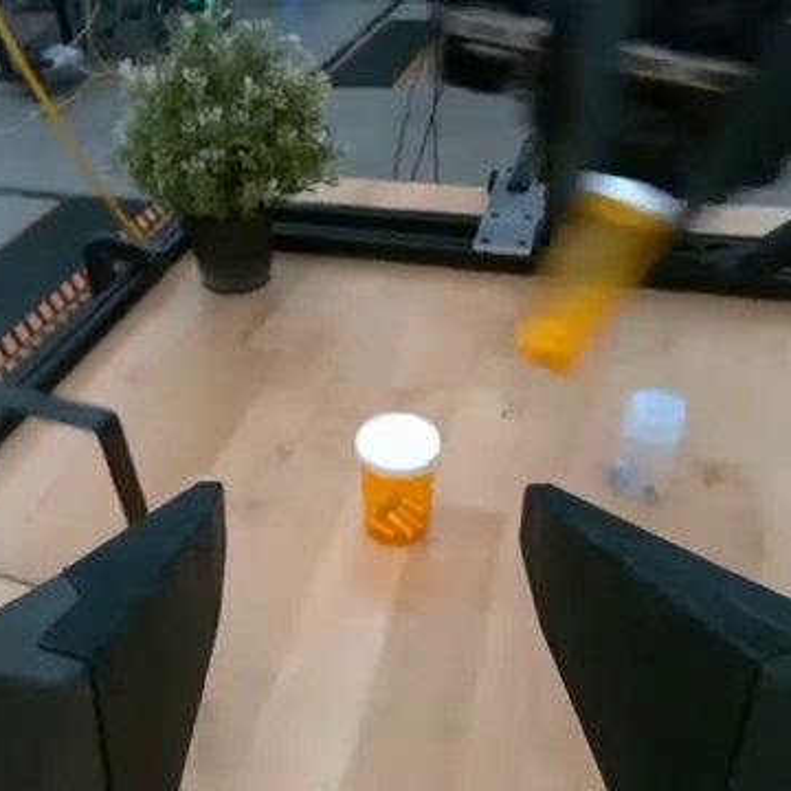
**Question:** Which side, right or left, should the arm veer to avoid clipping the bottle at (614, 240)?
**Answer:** Left

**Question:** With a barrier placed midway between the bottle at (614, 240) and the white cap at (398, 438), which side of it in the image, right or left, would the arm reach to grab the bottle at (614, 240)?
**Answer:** Right

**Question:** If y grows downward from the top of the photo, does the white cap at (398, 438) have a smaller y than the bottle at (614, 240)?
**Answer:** No

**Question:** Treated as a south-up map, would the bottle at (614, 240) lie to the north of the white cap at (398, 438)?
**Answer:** No

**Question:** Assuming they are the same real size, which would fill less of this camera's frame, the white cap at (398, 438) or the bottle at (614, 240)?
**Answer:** The white cap

